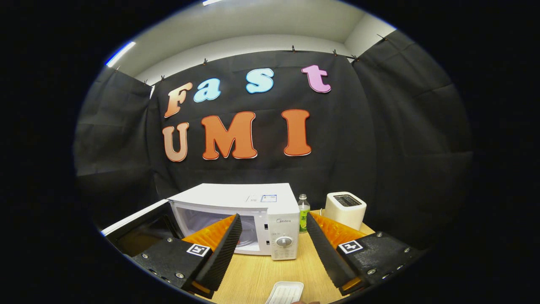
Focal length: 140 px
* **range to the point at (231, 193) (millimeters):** 416
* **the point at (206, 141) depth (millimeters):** 751
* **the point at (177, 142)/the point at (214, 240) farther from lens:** point at (177, 142)
